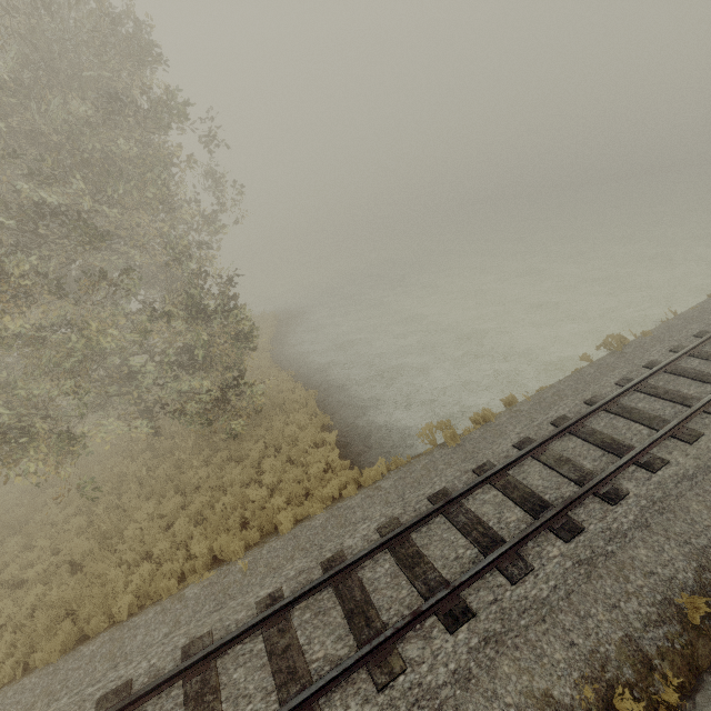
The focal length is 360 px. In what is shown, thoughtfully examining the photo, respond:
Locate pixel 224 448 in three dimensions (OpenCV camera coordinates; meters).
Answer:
(-4.87, 3.46, 13.26)

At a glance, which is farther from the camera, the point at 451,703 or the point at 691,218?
the point at 691,218

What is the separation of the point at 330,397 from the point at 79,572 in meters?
9.50

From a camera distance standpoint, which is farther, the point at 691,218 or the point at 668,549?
the point at 691,218

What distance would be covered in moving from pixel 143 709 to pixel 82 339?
7.36m

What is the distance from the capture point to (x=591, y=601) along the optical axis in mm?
5941

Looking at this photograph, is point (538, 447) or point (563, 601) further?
point (538, 447)

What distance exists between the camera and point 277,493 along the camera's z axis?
990 cm

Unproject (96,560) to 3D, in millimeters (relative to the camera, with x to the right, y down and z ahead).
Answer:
(-7080, 5594, 9703)

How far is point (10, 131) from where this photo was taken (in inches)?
326

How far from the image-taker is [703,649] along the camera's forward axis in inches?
214

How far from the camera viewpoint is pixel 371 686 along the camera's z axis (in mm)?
5453

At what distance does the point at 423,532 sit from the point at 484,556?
4.26 ft

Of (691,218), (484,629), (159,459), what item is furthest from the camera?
(691,218)

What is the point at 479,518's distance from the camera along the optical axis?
24.9ft

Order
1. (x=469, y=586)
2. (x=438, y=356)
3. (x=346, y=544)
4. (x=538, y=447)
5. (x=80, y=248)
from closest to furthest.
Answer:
(x=469, y=586) < (x=346, y=544) < (x=538, y=447) < (x=80, y=248) < (x=438, y=356)

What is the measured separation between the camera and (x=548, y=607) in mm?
5980

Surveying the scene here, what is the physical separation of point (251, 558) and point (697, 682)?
800 cm

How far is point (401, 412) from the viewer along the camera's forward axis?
13352 millimetres

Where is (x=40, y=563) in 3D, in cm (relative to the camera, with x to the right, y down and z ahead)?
(-860, 569, 971)

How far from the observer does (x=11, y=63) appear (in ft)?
23.1
